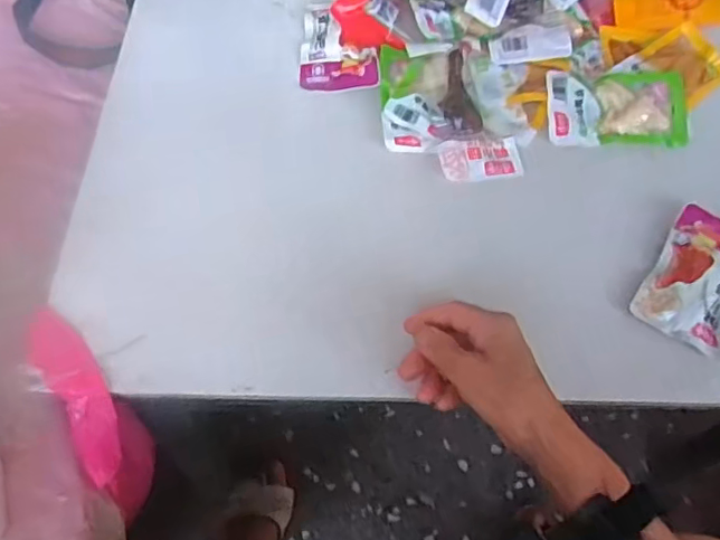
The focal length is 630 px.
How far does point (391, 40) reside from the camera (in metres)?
0.654

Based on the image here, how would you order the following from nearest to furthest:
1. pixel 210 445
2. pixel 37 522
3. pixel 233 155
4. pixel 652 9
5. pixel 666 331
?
pixel 37 522 < pixel 666 331 < pixel 233 155 < pixel 652 9 < pixel 210 445

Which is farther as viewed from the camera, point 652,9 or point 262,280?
point 652,9

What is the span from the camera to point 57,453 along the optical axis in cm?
48.4

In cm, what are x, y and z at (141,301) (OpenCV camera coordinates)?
(-17.6, 2.5, 50.1)

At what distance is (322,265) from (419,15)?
11.77 inches

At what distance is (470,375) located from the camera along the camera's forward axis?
0.412 metres

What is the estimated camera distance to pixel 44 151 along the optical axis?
0.617 meters

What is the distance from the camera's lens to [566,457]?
1.289 feet

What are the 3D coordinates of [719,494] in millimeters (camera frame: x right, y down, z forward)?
(480, 300, 847)

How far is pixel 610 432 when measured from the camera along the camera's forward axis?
3.126 ft

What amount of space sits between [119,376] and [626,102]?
0.532 meters

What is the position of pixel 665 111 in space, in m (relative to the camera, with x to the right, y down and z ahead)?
(0.301, -0.156, 0.621)

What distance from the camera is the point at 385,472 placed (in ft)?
2.949

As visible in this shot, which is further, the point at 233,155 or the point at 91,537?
the point at 233,155

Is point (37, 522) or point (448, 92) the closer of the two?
point (37, 522)

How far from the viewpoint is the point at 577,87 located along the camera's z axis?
2.058 feet

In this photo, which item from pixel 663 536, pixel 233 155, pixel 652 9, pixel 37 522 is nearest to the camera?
pixel 663 536

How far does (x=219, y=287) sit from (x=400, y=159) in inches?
8.11

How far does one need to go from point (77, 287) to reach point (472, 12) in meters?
0.466

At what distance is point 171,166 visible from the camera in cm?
57.7

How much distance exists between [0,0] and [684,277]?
790 millimetres

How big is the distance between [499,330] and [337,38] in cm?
38.5
